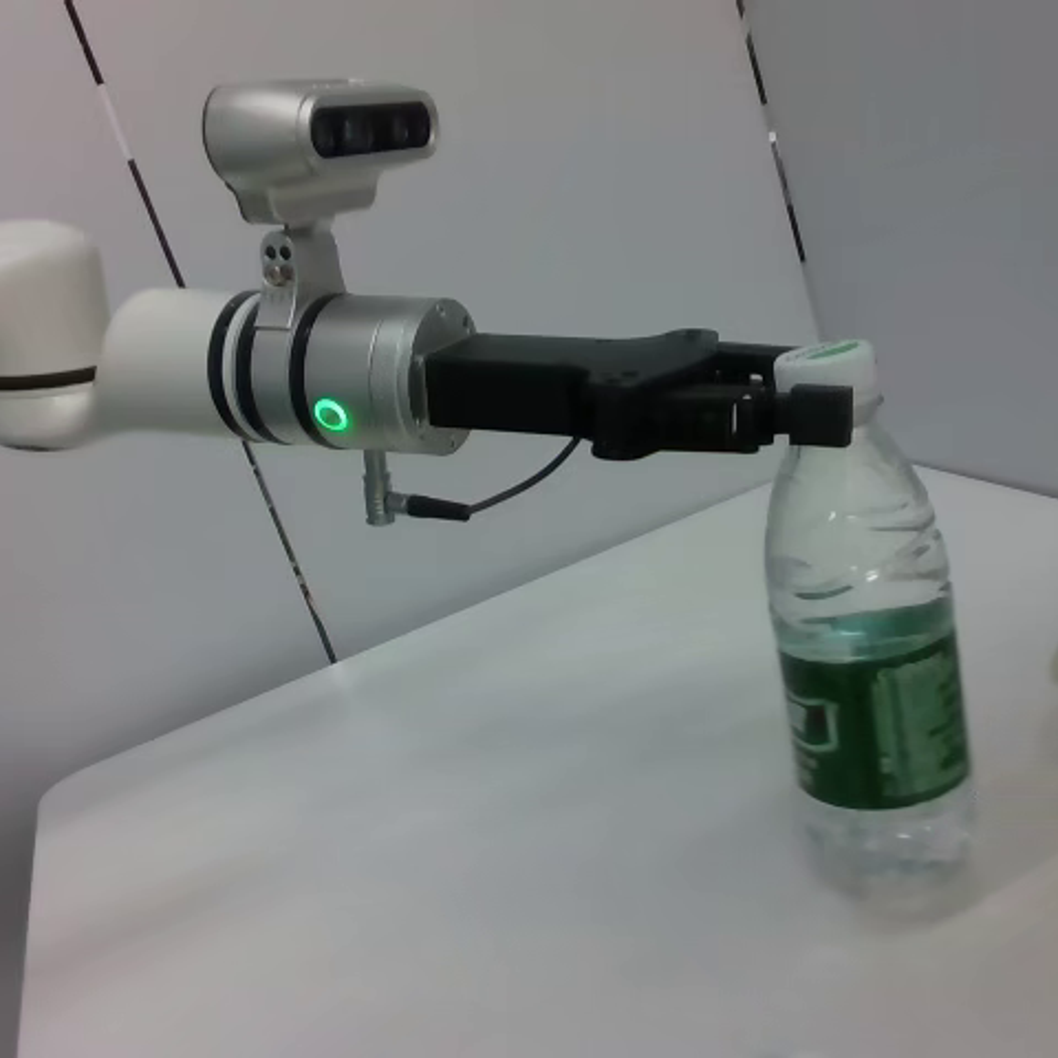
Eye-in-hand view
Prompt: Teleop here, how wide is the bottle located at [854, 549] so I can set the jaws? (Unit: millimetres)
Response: 60 mm

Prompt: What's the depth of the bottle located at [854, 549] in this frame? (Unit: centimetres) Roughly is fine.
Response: 43 cm

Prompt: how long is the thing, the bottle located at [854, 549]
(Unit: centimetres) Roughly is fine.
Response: 20 cm

